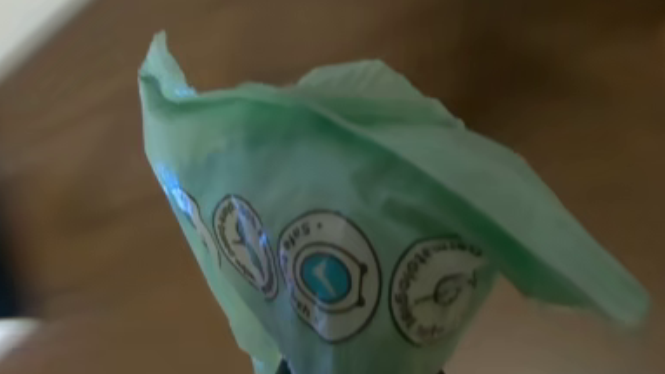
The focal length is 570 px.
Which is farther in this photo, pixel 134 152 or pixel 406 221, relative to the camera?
pixel 134 152

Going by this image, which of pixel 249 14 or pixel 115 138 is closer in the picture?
pixel 249 14

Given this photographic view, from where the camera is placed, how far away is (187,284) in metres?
0.29

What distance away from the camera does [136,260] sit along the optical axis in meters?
0.30

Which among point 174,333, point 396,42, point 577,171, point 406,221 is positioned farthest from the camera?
point 174,333

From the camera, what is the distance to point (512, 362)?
21.9cm

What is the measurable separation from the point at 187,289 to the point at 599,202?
0.20m

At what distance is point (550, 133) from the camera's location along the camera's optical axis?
0.685ft

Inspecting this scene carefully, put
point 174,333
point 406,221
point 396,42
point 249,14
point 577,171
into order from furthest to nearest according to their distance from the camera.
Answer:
point 174,333
point 249,14
point 396,42
point 577,171
point 406,221

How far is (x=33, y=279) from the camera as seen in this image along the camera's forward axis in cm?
34.2

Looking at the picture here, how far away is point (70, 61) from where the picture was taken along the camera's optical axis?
1.051 feet

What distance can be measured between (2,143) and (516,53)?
1.006 feet

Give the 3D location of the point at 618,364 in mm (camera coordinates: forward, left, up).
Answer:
(202, -104, -64)

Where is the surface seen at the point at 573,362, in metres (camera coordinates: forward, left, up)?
(0.209, -0.090, -0.066)

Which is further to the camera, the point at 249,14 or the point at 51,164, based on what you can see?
the point at 51,164

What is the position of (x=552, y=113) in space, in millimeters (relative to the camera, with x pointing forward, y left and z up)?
(208, -82, 27)

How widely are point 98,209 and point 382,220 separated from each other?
0.918ft

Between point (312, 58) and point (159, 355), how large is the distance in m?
0.17

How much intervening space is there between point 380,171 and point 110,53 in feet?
0.90

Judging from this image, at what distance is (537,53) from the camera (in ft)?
0.69

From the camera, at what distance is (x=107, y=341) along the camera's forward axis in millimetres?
317

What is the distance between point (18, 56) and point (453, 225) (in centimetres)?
33.3

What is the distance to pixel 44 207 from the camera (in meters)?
0.34
